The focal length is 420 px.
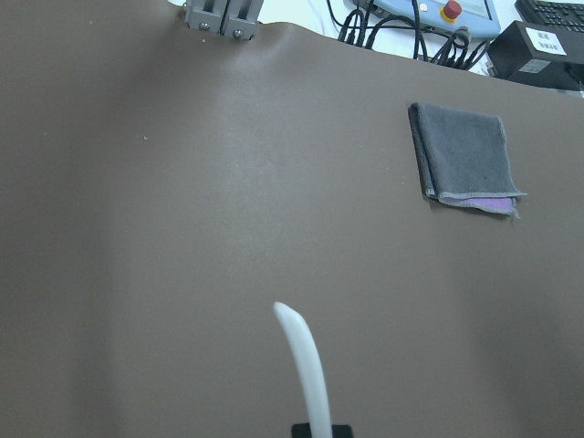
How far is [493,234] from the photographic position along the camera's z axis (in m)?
0.455

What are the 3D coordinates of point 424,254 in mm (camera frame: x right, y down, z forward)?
(128, 32, 411)

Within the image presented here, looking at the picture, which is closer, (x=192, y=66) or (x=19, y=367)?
(x=19, y=367)

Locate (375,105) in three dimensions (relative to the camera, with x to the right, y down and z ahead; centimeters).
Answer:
(9.1, -12.7, 46.5)

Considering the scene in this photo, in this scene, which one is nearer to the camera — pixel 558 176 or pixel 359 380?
pixel 359 380

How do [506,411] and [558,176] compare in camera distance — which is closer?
[506,411]

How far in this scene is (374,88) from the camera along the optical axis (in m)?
0.476

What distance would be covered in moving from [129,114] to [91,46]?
0.239 ft

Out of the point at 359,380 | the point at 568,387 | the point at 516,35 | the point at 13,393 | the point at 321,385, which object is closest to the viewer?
the point at 321,385

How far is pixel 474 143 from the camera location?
0.485 m

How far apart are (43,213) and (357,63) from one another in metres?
0.354

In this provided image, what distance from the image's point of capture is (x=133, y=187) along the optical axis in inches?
13.06

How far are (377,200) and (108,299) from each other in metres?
0.255

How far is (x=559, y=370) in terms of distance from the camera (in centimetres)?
41.6

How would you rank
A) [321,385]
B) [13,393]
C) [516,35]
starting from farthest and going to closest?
[516,35] → [13,393] → [321,385]

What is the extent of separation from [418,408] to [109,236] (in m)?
0.279

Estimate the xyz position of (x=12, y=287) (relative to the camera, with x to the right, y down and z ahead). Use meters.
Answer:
(-0.183, 0.043, 0.276)

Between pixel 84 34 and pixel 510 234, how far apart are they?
0.466m

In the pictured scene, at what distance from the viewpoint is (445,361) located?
0.374 meters

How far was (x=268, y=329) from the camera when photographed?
0.327m

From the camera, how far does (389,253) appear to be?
0.397 metres

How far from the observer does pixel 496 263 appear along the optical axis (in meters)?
0.441

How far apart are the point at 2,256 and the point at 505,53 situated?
801 millimetres
